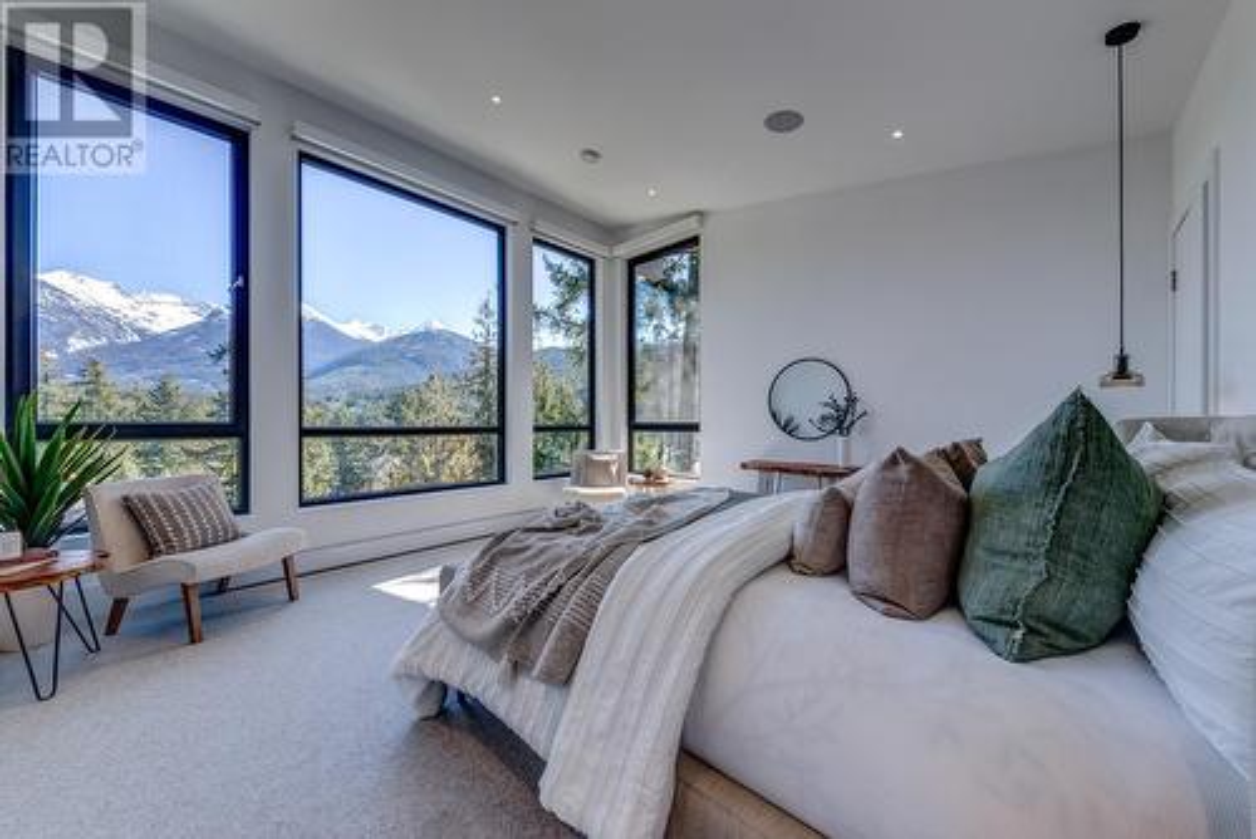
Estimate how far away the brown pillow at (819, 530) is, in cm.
146.7
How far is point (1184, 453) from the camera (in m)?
1.262
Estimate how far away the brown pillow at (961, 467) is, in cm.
149.9
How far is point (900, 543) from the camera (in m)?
1.236
